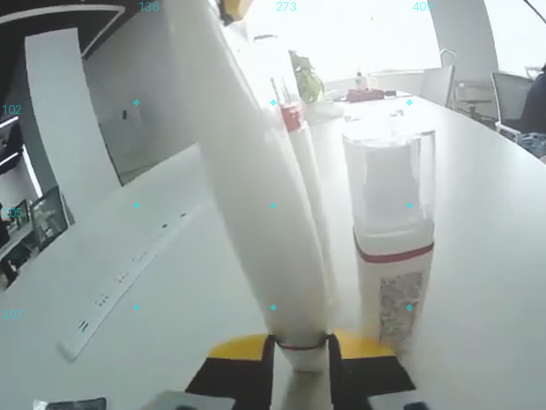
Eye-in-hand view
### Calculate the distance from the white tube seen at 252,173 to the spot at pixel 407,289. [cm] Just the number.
7.0

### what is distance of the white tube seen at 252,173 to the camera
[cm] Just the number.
6.9

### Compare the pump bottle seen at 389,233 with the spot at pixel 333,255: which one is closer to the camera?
pump bottle seen at 389,233

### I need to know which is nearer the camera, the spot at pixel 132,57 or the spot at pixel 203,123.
spot at pixel 203,123

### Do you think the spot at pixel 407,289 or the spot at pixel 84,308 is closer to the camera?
spot at pixel 407,289

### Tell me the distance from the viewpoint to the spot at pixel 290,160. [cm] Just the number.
7.6

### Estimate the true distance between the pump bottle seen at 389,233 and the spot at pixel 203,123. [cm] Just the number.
6.4

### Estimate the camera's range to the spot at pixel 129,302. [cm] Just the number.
22.0

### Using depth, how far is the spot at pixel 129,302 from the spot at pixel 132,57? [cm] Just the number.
330.9

